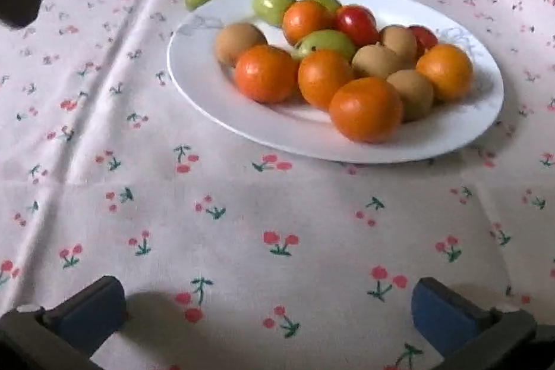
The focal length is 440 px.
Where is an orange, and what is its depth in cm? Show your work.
Location: (367, 106)
Edge pixels: (338, 130), (395, 90)
Span in the image = √((395 − 338)² + (130 − 90)²) = 70 px
True span ≈ 3.1 cm
Depth = focal length × true span ÷ span in the image = 440 × 3.1 ÷ 70 = 19.5 cm
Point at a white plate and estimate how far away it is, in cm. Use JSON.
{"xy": [298, 128], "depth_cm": 20.8}
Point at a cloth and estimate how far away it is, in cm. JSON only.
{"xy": [34, 162], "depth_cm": 20.5}
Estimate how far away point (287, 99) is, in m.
0.229
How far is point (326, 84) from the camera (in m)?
0.208
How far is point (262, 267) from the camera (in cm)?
16.3
